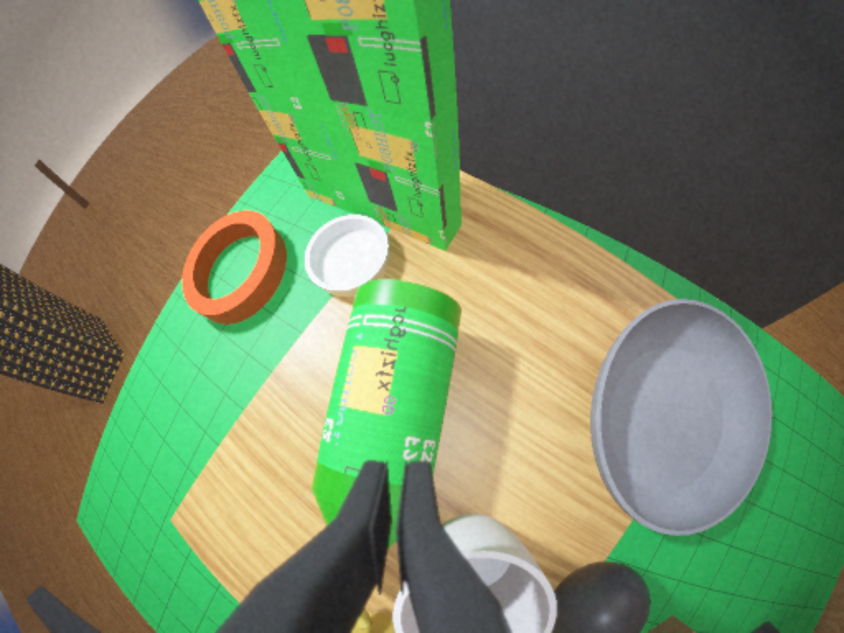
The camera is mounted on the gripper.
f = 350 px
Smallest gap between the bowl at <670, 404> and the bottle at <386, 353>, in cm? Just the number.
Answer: 8.8
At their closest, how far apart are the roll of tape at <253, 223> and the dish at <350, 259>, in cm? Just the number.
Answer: 2.7
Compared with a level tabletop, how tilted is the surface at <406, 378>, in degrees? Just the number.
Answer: 24
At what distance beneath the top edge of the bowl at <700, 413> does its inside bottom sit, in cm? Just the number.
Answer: 3.6
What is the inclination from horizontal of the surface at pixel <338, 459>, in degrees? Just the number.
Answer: 22
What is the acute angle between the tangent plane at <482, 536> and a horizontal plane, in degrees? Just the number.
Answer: 89
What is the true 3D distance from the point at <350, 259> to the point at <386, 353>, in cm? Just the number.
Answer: 12.5
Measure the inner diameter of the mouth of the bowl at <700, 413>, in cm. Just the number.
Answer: 15.2
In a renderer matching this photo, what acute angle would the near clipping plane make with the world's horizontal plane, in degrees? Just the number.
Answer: 21
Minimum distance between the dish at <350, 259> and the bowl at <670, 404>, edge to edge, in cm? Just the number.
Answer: 16.8
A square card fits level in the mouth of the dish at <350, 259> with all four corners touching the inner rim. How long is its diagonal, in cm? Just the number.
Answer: 6.1
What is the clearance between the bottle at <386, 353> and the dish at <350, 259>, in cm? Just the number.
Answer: 2.0
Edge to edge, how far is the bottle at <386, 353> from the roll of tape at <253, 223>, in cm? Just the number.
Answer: 9.1
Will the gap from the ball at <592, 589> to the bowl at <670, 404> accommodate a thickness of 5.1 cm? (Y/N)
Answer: N.
